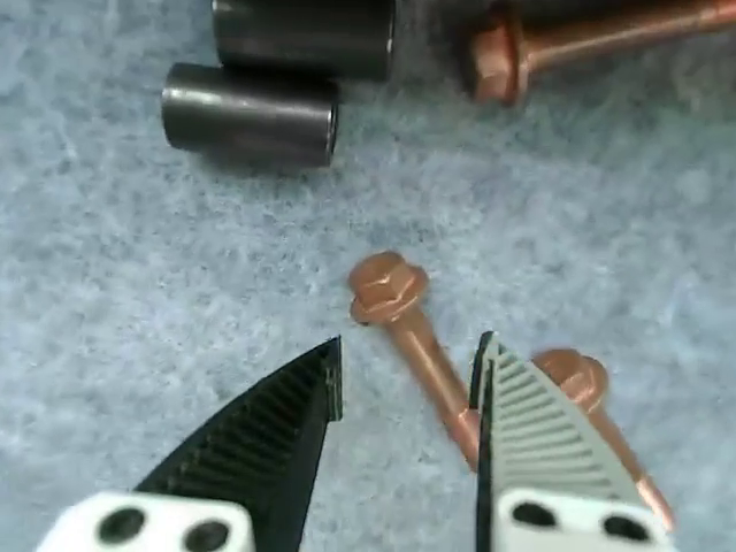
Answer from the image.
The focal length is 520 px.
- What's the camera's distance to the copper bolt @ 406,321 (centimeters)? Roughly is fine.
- about 13 cm
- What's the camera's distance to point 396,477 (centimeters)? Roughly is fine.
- about 15 cm
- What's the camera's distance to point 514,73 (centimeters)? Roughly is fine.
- about 10 cm
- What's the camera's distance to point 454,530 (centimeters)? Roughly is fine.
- about 16 cm
